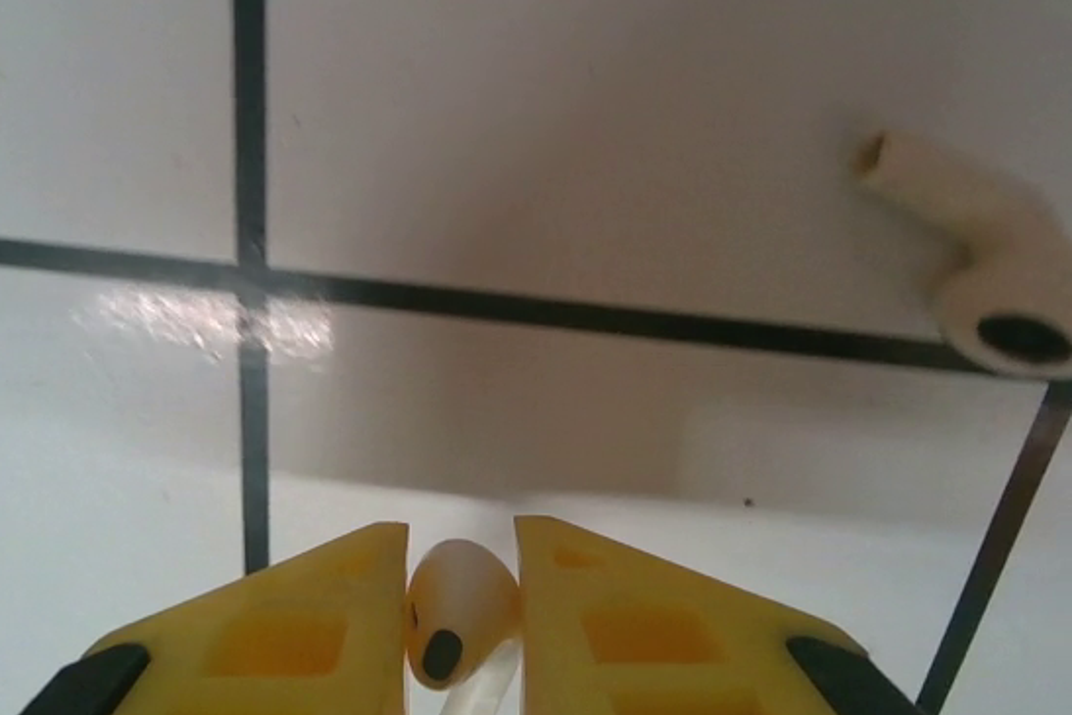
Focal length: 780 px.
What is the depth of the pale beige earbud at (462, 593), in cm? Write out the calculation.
Actual size ~ 1.4 cm
Endpoints: (462, 541), (462, 680)
Size in pixels = 680 - 541 = 139 px
Distance from the camera = focal length * actual size / size in pixels = 780 * 1.4 / 139 = 7.9 cm
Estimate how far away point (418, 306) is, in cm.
9.6
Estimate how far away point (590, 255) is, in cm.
9.2
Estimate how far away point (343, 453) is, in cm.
10.5
